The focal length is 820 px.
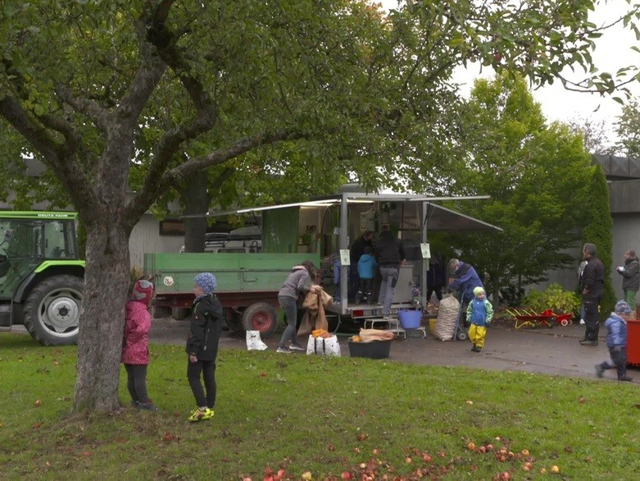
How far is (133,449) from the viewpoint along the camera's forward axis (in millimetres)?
7316

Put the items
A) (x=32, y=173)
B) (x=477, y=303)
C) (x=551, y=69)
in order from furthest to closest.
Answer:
1. (x=32, y=173)
2. (x=477, y=303)
3. (x=551, y=69)

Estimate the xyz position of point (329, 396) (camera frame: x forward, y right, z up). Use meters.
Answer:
(9.59, 0.10, -1.81)

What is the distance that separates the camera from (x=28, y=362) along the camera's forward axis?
1236cm

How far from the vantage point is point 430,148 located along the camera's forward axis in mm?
9374

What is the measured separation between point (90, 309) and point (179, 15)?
3.70 m

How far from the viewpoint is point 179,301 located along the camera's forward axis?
1532cm

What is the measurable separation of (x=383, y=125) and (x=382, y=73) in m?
1.07

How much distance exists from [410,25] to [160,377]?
220 inches

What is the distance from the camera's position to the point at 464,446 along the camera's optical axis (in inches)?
294

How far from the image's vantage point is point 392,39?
10.5m

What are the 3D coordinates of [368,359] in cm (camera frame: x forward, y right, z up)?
(1253, 74, -182)

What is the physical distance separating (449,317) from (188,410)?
812cm

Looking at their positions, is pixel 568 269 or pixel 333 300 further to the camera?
pixel 568 269

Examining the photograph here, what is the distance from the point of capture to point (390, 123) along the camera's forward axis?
31.8 ft

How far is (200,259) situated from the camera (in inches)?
602

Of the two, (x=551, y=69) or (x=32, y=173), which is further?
(x=32, y=173)

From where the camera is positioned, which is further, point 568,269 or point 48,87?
point 568,269

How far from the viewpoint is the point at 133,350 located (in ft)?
27.6

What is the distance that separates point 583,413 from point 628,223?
1499cm

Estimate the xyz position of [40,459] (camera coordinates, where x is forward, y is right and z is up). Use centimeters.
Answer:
(710, -244, -191)

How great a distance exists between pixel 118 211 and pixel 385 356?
19.7 feet

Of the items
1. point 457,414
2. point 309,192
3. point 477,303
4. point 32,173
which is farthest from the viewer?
point 32,173
